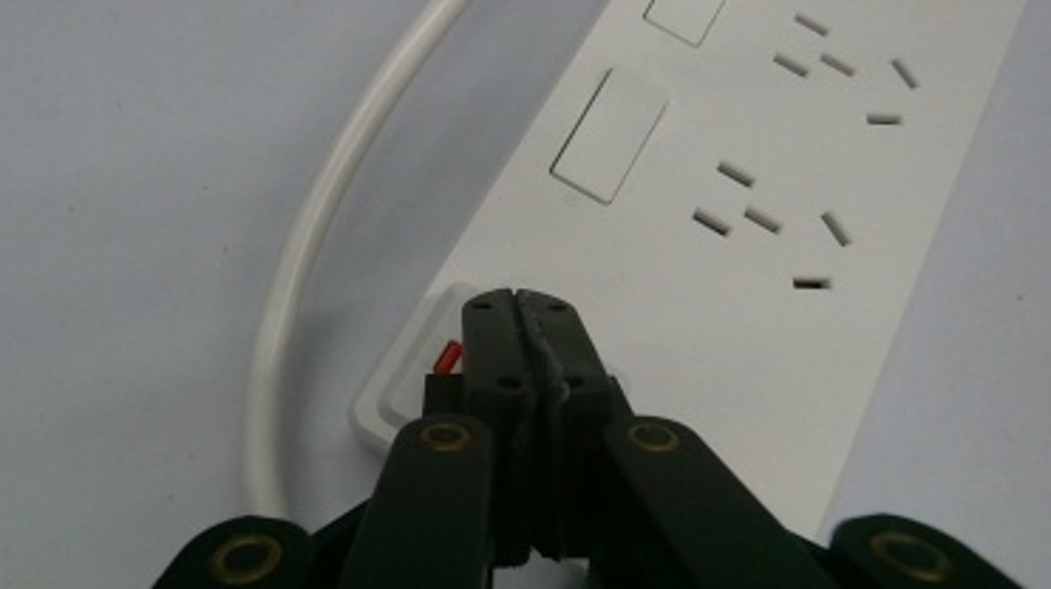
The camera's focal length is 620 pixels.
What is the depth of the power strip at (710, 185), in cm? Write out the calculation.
True size ~ 8.3 cm
Edge pixels: (540, 116), (915, 268)
Size in the image = sqrt((915 - 540)**2 + (268 - 116)**2) = 405 px
Distance = focal length * true size / size in the image = 620 * 8.3 / 405 = 12.7 cm
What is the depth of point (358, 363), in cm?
13.5
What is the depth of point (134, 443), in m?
0.126
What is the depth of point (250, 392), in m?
0.118
